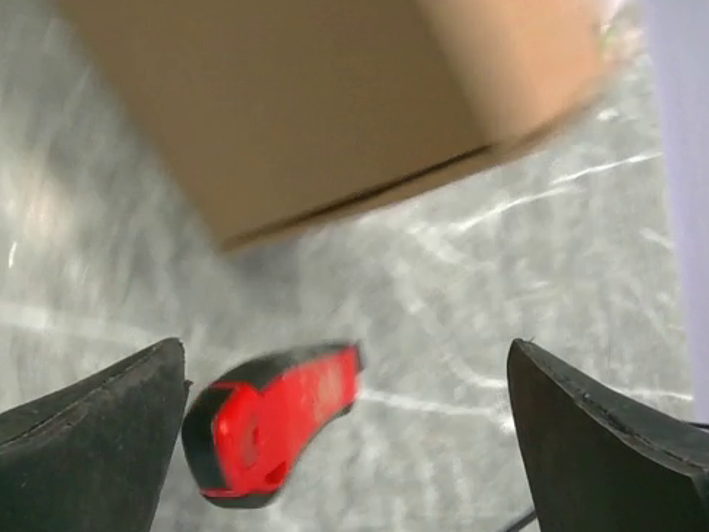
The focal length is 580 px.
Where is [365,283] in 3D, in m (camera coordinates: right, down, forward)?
(0.007, 0.010, 0.334)

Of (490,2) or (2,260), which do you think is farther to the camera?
(2,260)

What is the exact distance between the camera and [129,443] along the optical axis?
0.379ft

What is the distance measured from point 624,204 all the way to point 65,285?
46.0 cm

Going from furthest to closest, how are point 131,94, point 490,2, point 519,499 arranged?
point 519,499 > point 131,94 > point 490,2

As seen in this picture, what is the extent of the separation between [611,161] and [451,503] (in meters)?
0.331

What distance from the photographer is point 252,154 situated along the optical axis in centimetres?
22.1

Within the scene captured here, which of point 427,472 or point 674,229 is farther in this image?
point 674,229

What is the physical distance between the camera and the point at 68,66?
253mm

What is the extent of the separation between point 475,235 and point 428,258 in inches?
1.90

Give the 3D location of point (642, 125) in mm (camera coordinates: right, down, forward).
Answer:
(276, -135, 547)

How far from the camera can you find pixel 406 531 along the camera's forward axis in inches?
13.07

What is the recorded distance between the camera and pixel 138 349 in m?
0.257

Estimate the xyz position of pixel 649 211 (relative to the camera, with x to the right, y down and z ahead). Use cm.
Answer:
(27.9, -5.1, 53.8)

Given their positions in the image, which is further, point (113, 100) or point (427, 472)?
point (427, 472)

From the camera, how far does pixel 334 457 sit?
309 millimetres

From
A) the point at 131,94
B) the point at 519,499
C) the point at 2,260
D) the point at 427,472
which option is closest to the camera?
the point at 2,260

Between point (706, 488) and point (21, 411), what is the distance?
10.2 cm

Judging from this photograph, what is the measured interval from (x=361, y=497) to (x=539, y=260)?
0.733 feet

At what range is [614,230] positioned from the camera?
19.68 inches

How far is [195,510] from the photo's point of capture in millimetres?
263

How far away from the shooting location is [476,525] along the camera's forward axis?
0.366m

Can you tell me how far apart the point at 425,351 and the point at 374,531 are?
0.109m
